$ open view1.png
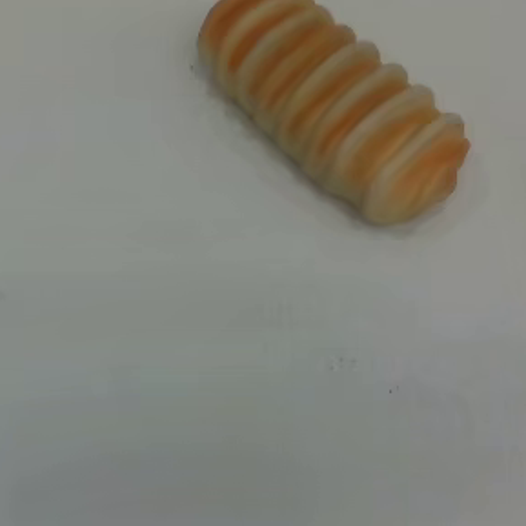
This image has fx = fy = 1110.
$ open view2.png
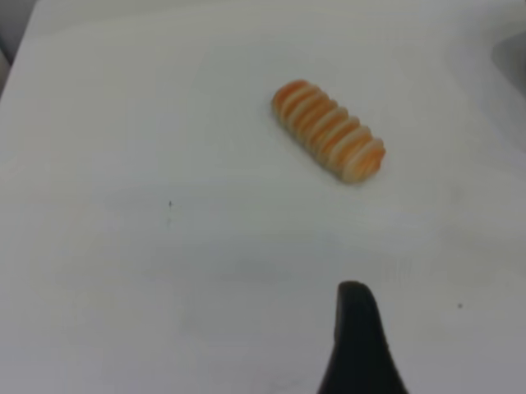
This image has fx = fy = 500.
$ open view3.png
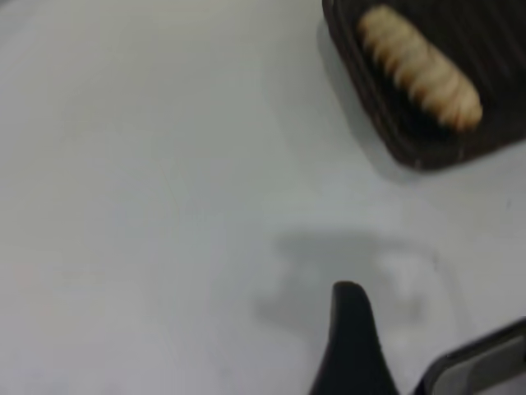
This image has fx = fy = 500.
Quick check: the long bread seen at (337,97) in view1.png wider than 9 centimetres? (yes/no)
no

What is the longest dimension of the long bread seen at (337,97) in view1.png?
approximately 14.7 centimetres

